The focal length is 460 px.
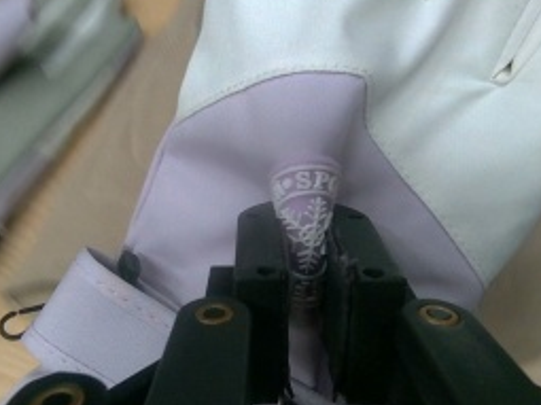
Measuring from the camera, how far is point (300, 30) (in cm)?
9.3

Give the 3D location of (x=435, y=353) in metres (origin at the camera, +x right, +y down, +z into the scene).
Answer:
(0.022, 0.020, 0.062)

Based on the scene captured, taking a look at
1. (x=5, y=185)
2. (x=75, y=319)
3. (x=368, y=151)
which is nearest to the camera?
(x=75, y=319)

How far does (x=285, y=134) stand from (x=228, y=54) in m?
0.022

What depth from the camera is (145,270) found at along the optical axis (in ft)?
0.368

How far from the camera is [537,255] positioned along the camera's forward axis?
193mm

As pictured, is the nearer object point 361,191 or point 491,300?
point 361,191

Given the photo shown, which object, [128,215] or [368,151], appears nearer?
[368,151]

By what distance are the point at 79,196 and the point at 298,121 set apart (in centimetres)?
17.3

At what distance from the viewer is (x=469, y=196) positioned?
11.4 centimetres

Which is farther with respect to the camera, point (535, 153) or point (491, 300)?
point (491, 300)

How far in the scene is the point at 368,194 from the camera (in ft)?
0.366

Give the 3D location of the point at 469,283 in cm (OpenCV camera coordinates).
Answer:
(4.9, 2.0, 11.5)

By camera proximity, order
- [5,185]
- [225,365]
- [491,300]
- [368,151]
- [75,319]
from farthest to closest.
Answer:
[5,185] > [491,300] > [368,151] > [75,319] > [225,365]

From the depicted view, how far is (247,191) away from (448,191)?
50 mm

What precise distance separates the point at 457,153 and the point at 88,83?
202mm

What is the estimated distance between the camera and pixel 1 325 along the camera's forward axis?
201 millimetres

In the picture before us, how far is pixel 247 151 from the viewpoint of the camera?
0.099 metres

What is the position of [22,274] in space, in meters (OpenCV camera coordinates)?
(-0.118, 0.034, 0.213)

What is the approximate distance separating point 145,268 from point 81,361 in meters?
0.031

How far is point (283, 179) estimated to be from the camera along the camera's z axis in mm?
97

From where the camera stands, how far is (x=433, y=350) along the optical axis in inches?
2.45

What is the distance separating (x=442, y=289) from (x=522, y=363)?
0.278 ft
